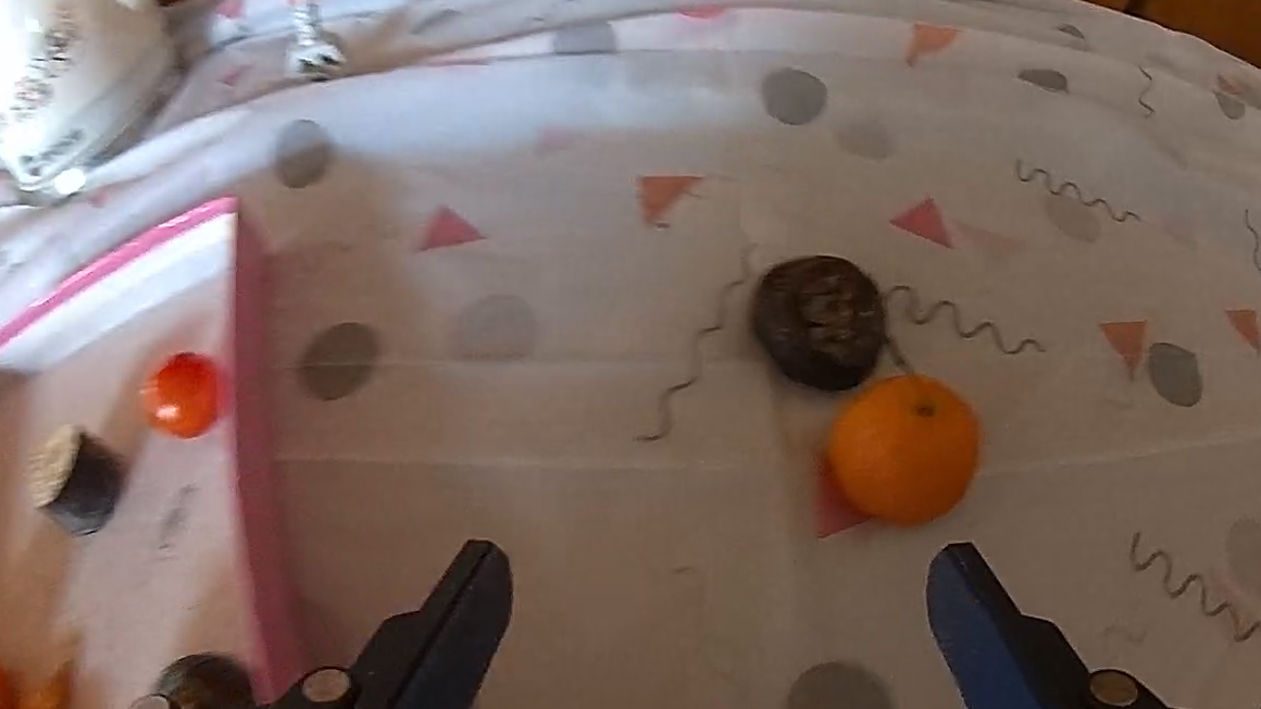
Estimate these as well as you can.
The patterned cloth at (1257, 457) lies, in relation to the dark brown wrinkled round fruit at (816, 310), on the right side of it in the image.
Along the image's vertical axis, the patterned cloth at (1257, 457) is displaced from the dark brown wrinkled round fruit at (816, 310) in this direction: down.
